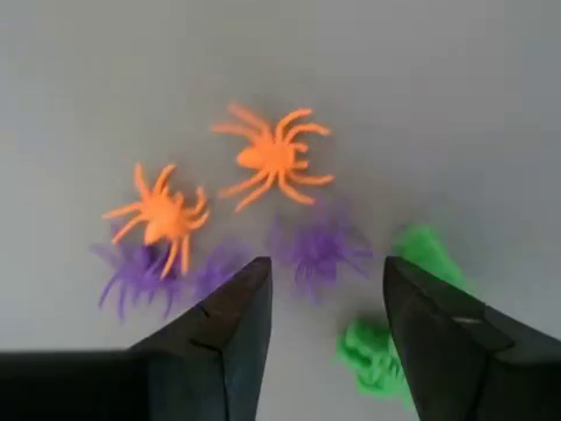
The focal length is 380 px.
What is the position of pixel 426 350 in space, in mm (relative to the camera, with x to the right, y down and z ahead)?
(32, 31, 82)

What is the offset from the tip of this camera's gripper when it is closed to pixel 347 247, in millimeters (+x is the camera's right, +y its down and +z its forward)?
(4, -7, 2)

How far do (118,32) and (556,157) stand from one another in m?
0.123

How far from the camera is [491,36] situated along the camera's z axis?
0.089 meters

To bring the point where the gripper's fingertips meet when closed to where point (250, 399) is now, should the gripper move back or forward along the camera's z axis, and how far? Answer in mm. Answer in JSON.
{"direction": "back", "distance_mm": 33}

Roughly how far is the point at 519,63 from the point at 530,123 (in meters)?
0.015

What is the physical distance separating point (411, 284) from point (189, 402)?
0.059 meters

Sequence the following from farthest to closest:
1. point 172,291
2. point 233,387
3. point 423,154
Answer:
point 172,291 > point 423,154 > point 233,387

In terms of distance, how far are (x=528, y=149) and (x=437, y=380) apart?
0.063 metres

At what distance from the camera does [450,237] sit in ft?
0.342

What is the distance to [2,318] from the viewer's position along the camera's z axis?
0.144 meters

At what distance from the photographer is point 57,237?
13.0cm

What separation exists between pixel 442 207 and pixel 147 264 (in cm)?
9.1

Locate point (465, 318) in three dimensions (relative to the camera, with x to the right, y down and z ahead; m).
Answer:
(0.034, 0.020, 0.067)

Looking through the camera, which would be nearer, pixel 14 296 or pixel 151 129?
pixel 151 129

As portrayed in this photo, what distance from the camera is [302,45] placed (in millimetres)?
99

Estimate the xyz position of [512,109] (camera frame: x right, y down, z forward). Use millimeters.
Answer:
(59, -26, 93)

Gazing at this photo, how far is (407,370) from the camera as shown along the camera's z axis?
0.302ft

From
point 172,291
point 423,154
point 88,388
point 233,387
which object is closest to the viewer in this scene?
point 88,388

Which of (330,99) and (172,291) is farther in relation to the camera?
(172,291)

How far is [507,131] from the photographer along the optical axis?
0.094 m

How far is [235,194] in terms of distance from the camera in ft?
0.371

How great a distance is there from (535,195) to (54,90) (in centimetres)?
14.1

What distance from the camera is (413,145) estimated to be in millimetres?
100

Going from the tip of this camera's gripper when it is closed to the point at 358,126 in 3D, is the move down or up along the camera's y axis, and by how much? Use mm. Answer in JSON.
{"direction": "up", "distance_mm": 41}

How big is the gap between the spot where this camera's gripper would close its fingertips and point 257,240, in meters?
0.025

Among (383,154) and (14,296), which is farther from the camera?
(14,296)
